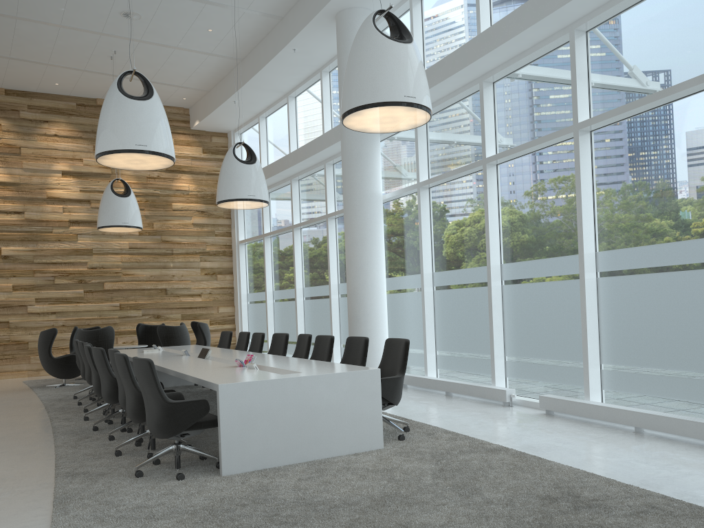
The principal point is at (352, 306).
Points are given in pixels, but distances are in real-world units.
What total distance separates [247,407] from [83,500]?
4.40ft

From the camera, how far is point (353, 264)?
32.5ft

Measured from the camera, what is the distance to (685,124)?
5.62 meters

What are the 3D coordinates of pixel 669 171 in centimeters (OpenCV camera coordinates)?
(302, -128, 580)

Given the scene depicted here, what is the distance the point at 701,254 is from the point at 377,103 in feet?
10.6

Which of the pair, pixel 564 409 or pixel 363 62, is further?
pixel 564 409

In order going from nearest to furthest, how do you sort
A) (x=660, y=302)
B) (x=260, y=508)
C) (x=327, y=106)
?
(x=260, y=508) < (x=660, y=302) < (x=327, y=106)

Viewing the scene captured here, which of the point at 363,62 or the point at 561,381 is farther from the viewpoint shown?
the point at 561,381

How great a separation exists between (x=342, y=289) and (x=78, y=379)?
19.6 ft

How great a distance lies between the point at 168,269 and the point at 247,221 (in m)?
2.38

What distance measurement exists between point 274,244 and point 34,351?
20.2 feet

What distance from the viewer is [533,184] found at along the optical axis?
7488 millimetres

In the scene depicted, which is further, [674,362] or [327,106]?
[327,106]

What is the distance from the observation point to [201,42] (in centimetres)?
1215

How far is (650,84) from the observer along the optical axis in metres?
5.95

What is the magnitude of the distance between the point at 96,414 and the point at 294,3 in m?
7.63

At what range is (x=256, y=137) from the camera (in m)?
15.5

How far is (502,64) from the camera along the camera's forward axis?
25.2 ft

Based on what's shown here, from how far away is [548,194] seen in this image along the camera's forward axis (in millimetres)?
7263

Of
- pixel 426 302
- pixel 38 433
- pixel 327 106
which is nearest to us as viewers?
pixel 38 433

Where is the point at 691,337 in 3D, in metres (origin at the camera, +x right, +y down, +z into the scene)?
(3.14, 0.29, 5.65)

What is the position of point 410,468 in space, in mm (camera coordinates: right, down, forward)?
(458, 1279, 4804)

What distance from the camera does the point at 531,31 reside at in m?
6.79
